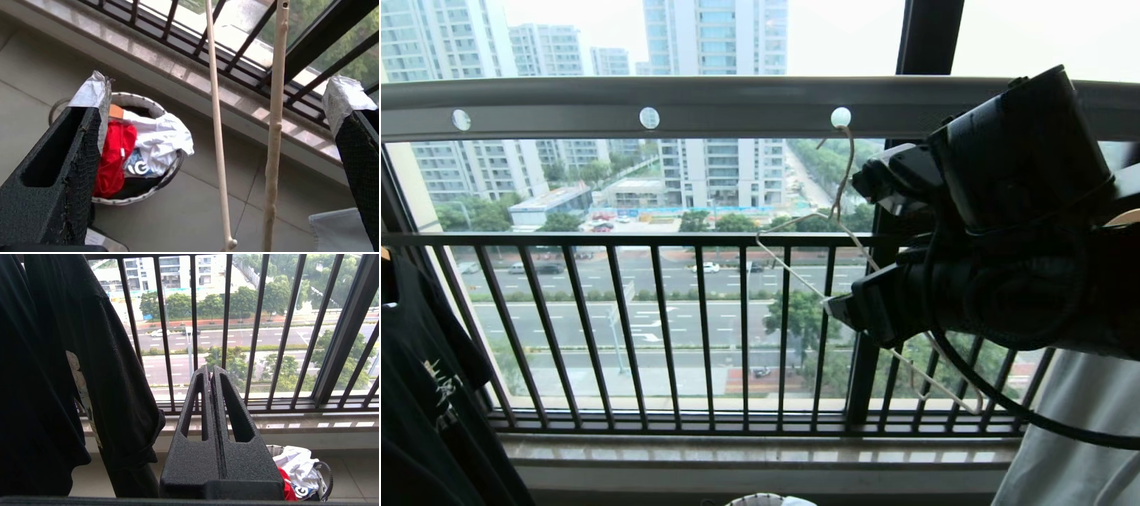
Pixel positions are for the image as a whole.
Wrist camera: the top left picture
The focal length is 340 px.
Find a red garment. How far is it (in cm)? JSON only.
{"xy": [112, 158], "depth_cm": 91.7}
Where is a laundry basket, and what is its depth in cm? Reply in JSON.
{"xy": [125, 201], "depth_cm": 95.5}
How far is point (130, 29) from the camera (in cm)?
122.0
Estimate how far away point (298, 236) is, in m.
1.34
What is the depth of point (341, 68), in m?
0.95
